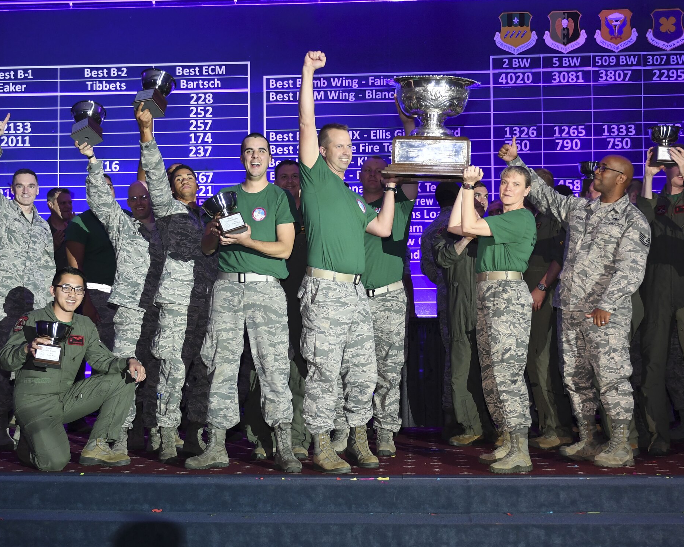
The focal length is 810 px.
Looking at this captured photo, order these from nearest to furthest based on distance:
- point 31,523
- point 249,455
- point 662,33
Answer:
1. point 31,523
2. point 249,455
3. point 662,33

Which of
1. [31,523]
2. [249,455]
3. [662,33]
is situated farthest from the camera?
[662,33]

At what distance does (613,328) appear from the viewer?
419 centimetres

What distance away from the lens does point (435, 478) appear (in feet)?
11.9

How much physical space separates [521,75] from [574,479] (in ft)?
13.0

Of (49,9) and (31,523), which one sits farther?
(49,9)

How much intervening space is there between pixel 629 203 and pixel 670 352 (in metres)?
1.25

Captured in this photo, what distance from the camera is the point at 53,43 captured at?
270 inches

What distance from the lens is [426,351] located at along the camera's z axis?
18.9 feet

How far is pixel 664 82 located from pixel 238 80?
350cm

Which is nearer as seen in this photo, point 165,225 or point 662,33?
point 165,225

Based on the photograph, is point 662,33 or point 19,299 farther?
point 662,33

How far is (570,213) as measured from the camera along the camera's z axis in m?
4.50

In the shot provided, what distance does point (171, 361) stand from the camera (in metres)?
4.29

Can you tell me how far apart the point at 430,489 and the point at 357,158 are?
3.74 meters

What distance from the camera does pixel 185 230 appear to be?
4452 mm

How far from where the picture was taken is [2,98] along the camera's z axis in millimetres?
6916

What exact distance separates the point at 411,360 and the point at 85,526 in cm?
285

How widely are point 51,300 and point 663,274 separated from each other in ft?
12.4

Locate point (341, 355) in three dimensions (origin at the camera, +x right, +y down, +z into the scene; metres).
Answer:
(0.00, 0.40, 3.97)

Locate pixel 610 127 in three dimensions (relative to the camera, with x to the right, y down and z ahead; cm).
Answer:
(217, -118, 655)

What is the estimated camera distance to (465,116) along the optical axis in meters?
6.68

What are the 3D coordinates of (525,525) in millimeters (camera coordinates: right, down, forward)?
(773, 1064, 3410)
